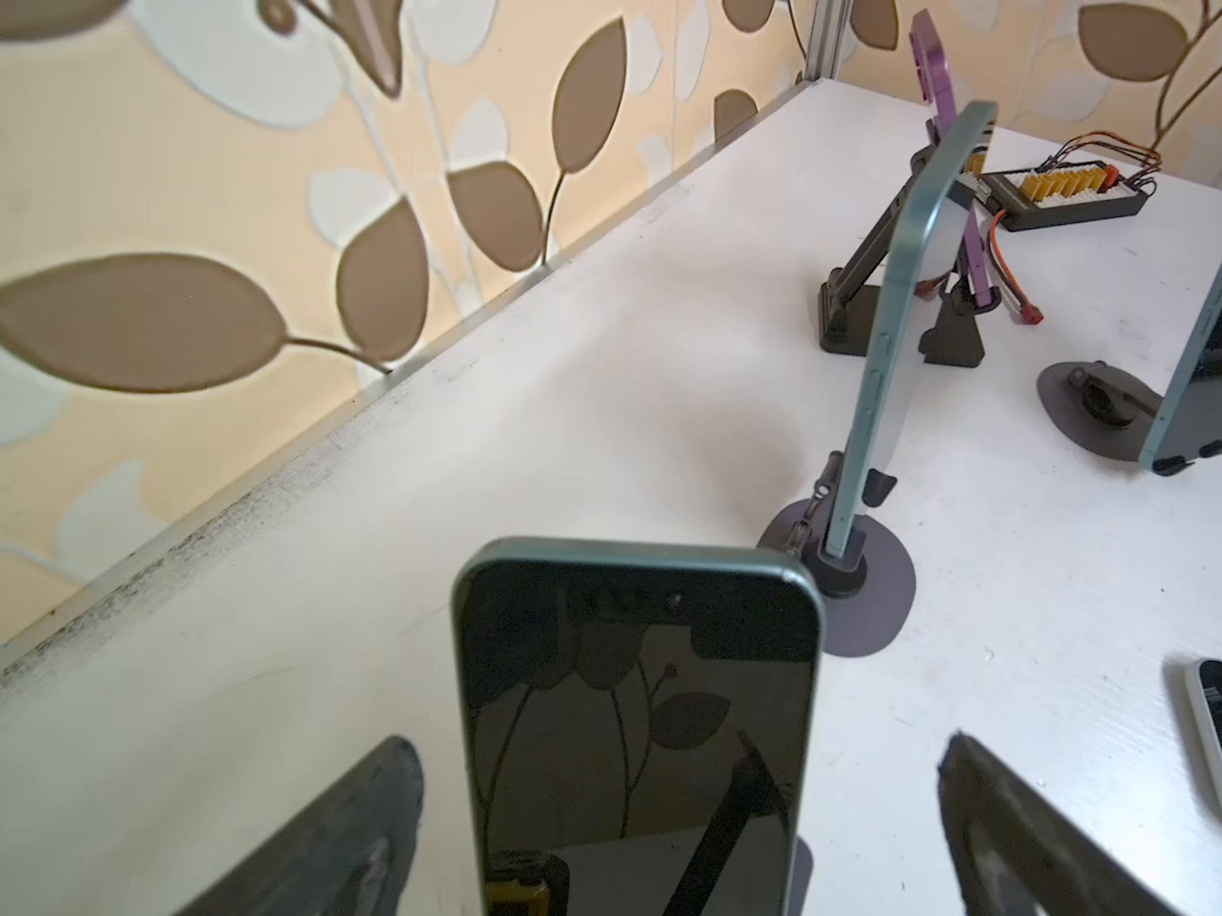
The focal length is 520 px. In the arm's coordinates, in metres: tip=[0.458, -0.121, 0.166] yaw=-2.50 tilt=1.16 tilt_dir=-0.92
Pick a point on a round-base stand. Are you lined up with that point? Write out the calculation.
Round-base stand: at (865, 617)
Going straight down, the gripper lands at: (682, 791)
Offset right in the picture ≈ 0.093 m
Offset up in the picture ≈ 0.094 m
Picture right, in the arm's axes = (cos(yaw), sin(yaw)) = (cos(-2.50), sin(-2.50)) = (-0.801, -0.598)
Picture up, in the arm's axes = (-sin(yaw), cos(yaw)) = (0.598, -0.801)
Move = offset right × picture right + offset up × picture up = 0.093 × (-0.801, -0.598) + 0.094 × (0.598, -0.801) = (-0.018, -0.131) m
Goal = tip + move = (0.458, -0.121) + (-0.018, -0.131) = (0.440, -0.252) m
Distance to move = √((-0.018)² + (-0.131)²) = 0.132 m
Lined up (within 0.02 m)? 0.132 ≥ 0.02, so no
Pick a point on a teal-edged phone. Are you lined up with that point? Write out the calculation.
Teal-edged phone: at (932, 216)
Going straight down, the gripper lands at: (682, 791)
Offset right in the picture ≈ 0.059 m
Offset up in the picture ≈ 0.094 m
Picture right, in the arm's axes = (cos(yaw), sin(yaw)) = (cos(-2.50), sin(-2.50)) = (-0.801, -0.598)
Picture up, in the arm's axes = (-sin(yaw), cos(yaw)) = (0.598, -0.801)
Move = offset right × picture right + offset up × picture up = 0.059 × (-0.801, -0.598) + 0.094 × (0.598, -0.801) = (0.009, -0.111) m
Goal = tip + move = (0.458, -0.121) + (0.009, -0.111) = (0.467, -0.232) m
Distance to move = √(0.009² + (-0.111)²) = 0.111 m
Lined up (within 0.02 m)? 0.111 ≥ 0.02, so no
